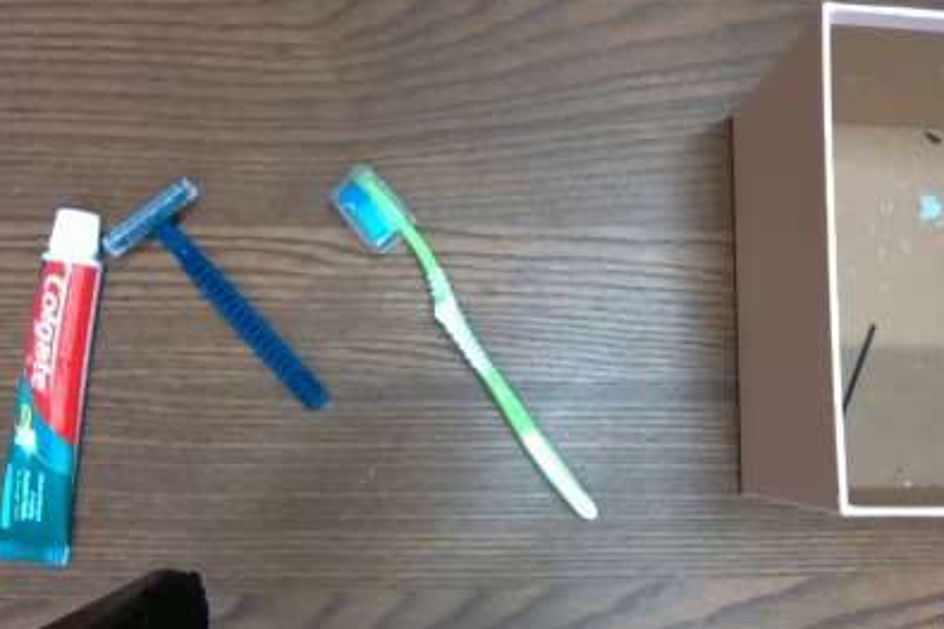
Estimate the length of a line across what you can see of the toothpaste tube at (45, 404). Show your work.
Actual span ~ 14.5 cm
Opposite edges: (27, 559), (68, 208)
Span in the image = sqrt((68 - 27)**2 + (559 - 208)**2) = 353 px
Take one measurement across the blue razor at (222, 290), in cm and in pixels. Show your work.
Actual span ~ 10.9 cm
Opposite edges: (143, 211), (327, 395)
Span in the image = sqrt((327 - 143)**2 + (395 - 211)**2) = 260 px
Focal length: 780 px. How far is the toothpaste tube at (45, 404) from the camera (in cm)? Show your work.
Depth = focal length * actual span / span in the image = 780 * 14.5 / 353 = 32.0 cm
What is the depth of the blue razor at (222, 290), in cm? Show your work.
Depth = focal length * actual span / span in the image = 780 * 10.9 / 260 = 32.7 cm
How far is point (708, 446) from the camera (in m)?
0.36
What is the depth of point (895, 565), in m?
0.37
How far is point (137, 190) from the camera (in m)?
0.34
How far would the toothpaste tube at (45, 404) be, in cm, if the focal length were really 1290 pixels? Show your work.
Depth = focal length * actual span / span in the image = 1290 * 14.5 / 353 = 53.0 cm
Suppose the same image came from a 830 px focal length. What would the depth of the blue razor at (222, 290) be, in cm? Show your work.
Depth = focal length * actual span / span in the image = 830 * 10.9 / 260 = 34.8 cm
